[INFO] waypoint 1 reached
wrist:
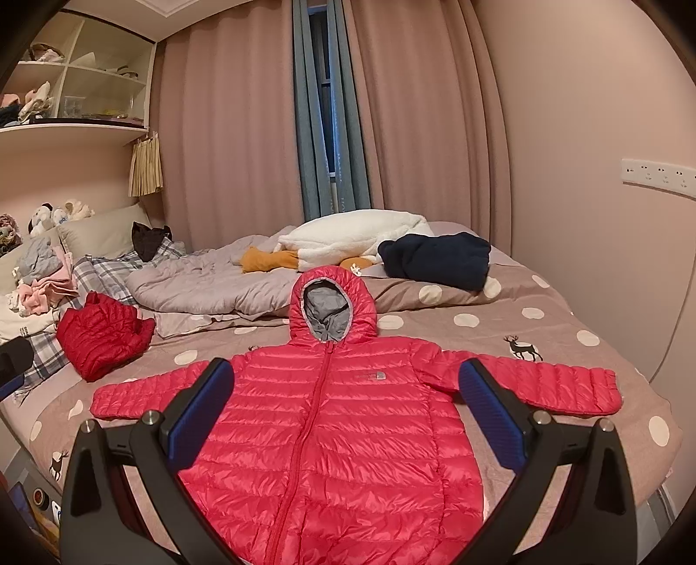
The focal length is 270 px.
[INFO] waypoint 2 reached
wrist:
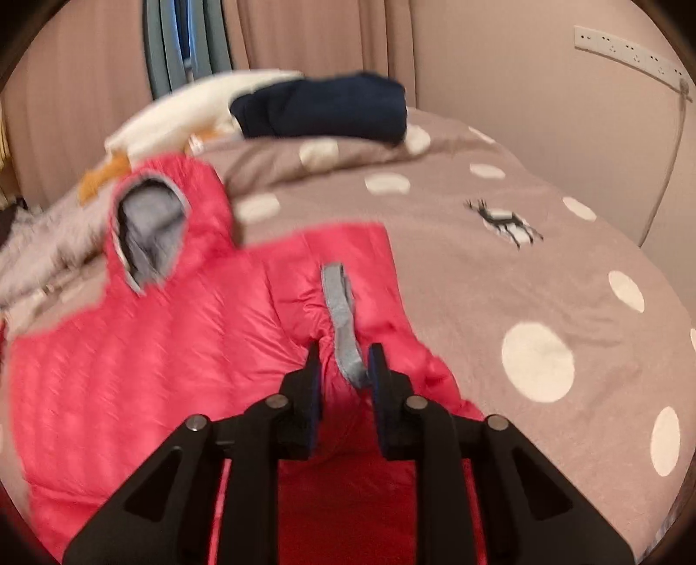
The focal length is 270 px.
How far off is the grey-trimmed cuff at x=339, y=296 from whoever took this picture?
13.2 cm

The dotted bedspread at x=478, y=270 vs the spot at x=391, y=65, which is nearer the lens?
the dotted bedspread at x=478, y=270

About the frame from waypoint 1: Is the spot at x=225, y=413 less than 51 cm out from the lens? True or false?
true

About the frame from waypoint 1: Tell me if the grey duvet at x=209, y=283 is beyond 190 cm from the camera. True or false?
false

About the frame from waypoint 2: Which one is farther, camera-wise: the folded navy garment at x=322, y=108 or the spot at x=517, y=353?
the folded navy garment at x=322, y=108

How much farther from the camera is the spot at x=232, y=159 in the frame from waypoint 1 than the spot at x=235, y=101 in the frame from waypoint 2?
102.7 cm

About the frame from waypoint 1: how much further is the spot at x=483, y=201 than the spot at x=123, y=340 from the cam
84.8 cm

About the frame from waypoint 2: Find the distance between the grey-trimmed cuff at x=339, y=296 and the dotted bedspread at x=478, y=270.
16.3 cm

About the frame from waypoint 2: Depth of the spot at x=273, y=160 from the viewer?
37.7 cm

